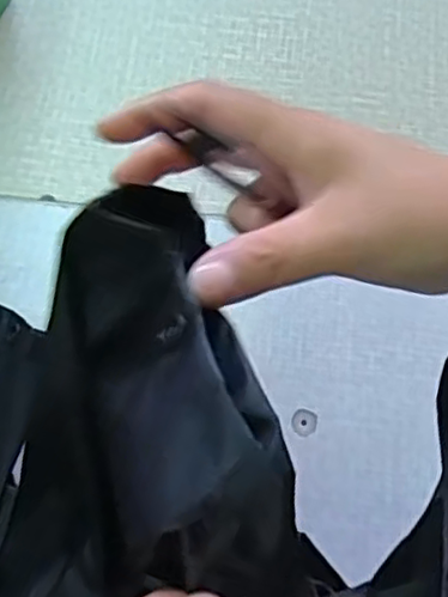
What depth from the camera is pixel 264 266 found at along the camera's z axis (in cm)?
23.4

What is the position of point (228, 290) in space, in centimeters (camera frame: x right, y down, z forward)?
(0.2, -0.4, 23.6)

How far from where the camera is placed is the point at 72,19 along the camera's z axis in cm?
48.8

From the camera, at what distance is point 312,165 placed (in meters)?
0.246

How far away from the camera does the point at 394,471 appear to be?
424mm

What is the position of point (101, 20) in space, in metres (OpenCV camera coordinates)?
(-0.087, -0.195, 0.487)

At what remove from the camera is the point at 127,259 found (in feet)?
0.817

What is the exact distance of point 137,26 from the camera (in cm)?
48.4

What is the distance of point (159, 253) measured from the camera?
0.241 metres

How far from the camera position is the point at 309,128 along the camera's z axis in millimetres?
252

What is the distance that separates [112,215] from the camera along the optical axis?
9.34 inches

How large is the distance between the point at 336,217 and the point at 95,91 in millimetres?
296

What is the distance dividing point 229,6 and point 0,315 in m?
0.260

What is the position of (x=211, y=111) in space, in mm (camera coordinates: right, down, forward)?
(-4, -66, 249)

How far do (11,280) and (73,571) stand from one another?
0.191m

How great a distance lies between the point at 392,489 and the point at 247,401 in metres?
0.225
